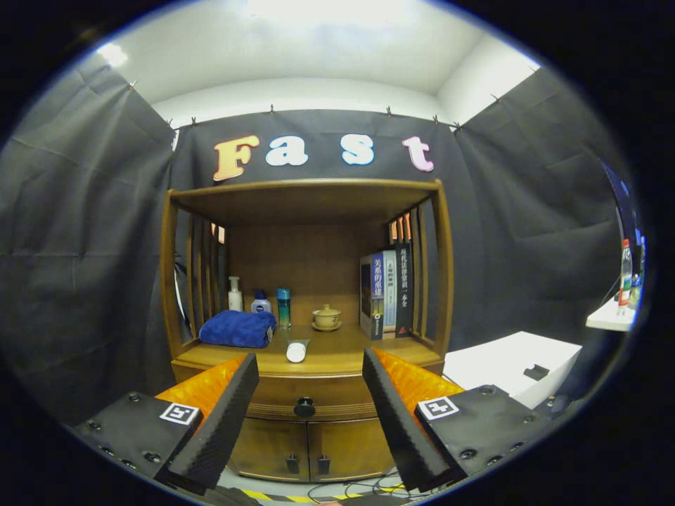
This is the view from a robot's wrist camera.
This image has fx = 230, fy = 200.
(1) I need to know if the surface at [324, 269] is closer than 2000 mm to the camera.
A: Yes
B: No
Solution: A
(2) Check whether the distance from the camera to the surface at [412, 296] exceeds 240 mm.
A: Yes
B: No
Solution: A
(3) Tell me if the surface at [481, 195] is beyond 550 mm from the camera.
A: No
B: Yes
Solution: B
